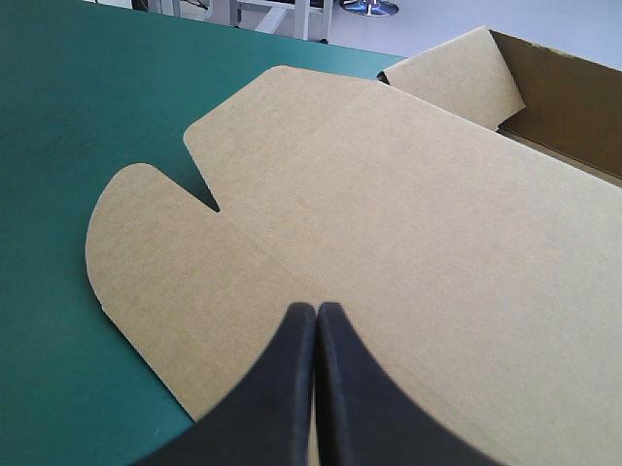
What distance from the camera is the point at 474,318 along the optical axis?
0.279 meters

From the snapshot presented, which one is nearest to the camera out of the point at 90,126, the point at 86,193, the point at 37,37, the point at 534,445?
the point at 534,445

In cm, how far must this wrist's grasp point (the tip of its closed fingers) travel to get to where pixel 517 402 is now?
17.8

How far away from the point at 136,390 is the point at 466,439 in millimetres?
184

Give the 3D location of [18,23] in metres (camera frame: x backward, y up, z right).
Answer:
(-0.711, 0.275, -0.427)

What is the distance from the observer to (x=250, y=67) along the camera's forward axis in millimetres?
659

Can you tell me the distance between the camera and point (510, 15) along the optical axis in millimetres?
3670

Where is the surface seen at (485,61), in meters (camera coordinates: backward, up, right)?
(-0.522, 0.161, 0.190)

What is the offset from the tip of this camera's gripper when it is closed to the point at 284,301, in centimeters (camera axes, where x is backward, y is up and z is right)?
(-18.4, -2.6, -1.8)

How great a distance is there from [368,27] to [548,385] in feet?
11.350

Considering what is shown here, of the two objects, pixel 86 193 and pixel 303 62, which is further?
pixel 303 62

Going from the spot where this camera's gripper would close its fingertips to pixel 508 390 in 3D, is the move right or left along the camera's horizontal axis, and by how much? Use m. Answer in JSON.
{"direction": "right", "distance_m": 0.103}

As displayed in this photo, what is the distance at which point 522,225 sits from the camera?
31.1 cm

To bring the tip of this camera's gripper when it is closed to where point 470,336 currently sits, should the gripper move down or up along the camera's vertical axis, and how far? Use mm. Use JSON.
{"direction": "down", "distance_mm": 39}

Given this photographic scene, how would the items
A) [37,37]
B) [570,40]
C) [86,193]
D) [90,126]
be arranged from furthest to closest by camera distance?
1. [570,40]
2. [37,37]
3. [90,126]
4. [86,193]

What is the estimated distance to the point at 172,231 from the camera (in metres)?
0.356

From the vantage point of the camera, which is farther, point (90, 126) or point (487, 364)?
point (90, 126)

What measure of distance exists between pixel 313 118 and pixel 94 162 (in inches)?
8.46

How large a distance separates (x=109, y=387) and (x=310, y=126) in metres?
0.242

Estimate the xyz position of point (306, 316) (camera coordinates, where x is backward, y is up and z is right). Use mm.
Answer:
(-108, -24, -1)

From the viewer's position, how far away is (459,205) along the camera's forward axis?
328 mm

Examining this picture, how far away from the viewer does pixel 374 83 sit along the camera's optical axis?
426 millimetres

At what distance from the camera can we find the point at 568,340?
0.866 feet

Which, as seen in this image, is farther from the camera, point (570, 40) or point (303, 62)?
point (570, 40)

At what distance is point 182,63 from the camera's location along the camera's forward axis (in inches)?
25.56

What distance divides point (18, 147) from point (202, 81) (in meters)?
0.230

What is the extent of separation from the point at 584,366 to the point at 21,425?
30.2cm
